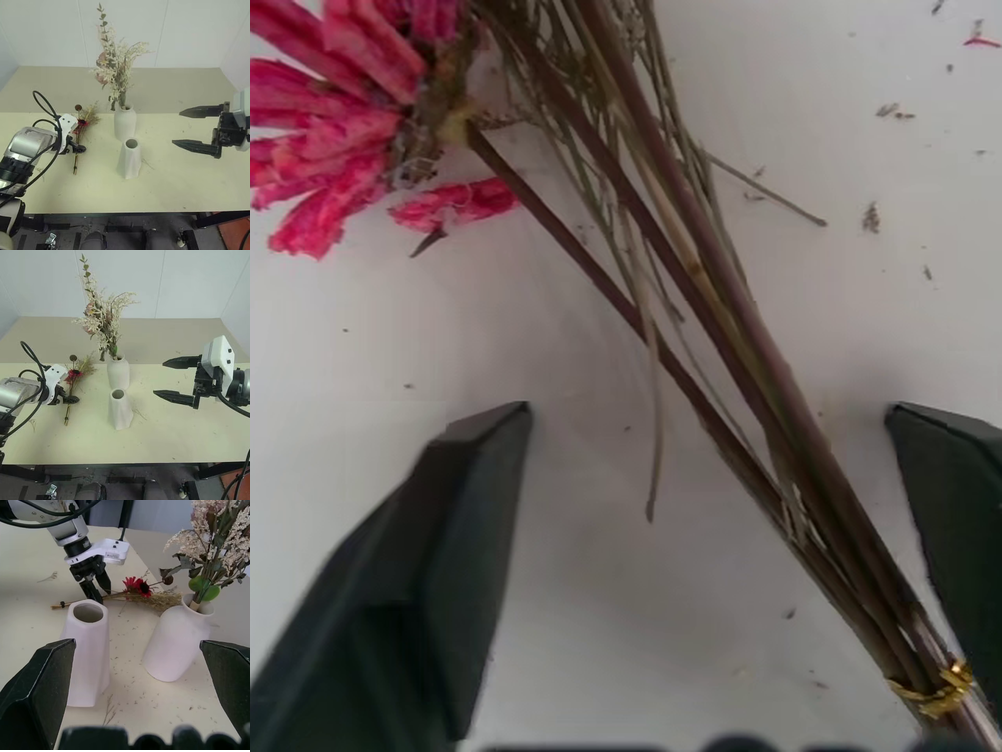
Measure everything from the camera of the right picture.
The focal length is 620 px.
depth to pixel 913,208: 11 cm.
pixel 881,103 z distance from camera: 11 cm.
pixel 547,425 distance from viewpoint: 11 cm.
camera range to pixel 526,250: 11 cm.
